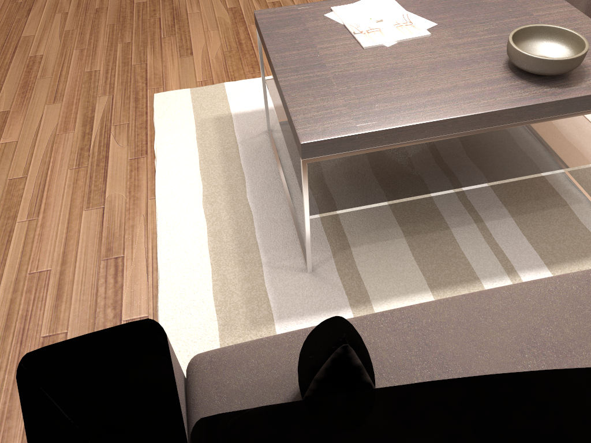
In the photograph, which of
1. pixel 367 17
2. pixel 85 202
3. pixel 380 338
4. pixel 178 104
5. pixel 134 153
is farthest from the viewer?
pixel 178 104

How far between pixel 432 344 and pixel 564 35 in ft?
3.81

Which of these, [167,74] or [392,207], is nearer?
[392,207]

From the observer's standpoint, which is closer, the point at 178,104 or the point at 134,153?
the point at 134,153

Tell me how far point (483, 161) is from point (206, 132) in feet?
4.06

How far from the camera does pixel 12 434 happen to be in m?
1.42

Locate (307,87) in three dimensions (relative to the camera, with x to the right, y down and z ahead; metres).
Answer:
(0.04, -0.40, 1.54)

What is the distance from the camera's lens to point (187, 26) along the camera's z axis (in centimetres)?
315

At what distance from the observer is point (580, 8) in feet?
8.61

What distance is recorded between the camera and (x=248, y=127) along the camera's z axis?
7.75 feet

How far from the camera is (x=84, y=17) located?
332cm

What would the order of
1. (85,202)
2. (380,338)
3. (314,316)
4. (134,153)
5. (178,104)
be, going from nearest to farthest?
1. (380,338)
2. (314,316)
3. (85,202)
4. (134,153)
5. (178,104)

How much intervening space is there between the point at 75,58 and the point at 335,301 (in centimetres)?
223

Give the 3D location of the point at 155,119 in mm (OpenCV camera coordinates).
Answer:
(-669, -487, 2446)

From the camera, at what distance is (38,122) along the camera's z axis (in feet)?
8.19

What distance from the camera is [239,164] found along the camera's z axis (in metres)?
2.18

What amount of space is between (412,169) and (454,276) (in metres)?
0.38

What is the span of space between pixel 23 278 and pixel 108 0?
2423mm

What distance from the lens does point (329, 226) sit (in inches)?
74.8

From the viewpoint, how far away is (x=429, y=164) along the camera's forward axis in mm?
1712

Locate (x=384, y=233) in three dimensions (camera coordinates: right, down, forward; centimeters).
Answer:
(32, 4, 186)

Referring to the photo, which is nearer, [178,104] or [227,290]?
[227,290]

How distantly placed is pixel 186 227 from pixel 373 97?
2.85 ft
